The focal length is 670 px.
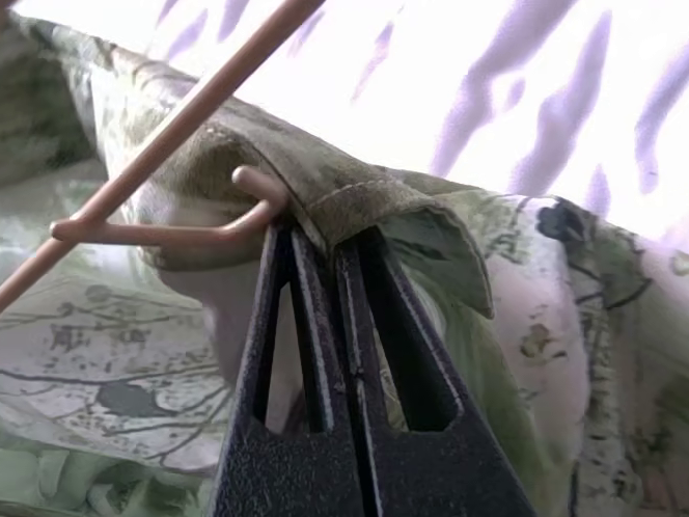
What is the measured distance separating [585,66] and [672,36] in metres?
0.029

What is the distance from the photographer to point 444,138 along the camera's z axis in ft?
0.938

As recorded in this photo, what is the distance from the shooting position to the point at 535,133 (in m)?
0.263

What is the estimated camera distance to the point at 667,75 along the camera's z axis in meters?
0.238

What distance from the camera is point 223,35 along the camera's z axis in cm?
39.5

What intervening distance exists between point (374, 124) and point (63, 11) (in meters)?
0.357

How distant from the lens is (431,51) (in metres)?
0.298

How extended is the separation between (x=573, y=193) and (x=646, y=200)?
0.025m

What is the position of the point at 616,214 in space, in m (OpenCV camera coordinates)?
(0.093, -0.015, 0.240)

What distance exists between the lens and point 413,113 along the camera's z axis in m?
0.297

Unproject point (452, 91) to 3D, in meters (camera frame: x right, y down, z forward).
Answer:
(0.045, -0.071, 0.287)

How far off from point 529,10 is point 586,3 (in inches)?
0.89

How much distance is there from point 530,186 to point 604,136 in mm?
30

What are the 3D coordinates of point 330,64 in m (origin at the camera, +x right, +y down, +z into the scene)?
(-0.008, -0.097, 0.335)

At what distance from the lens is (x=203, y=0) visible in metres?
0.412

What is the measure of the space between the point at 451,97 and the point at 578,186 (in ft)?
0.224

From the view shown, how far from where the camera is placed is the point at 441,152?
285 mm

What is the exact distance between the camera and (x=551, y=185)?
25.7 centimetres

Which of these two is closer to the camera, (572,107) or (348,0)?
(572,107)
